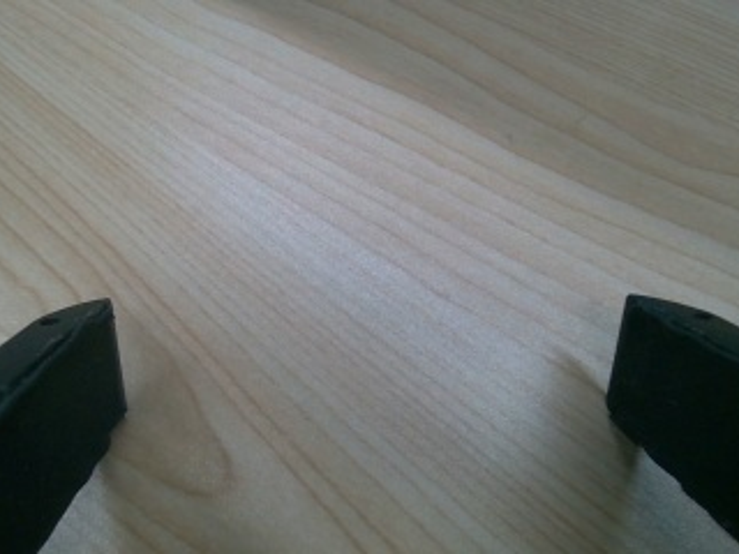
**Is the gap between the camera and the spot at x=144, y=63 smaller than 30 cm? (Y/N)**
Y

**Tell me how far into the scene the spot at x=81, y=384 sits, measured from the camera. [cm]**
6.7 cm

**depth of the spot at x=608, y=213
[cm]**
12.6 cm

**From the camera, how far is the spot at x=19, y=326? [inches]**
3.9 in

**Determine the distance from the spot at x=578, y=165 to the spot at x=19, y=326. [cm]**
13.6 cm

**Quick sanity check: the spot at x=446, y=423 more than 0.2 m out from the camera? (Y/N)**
N

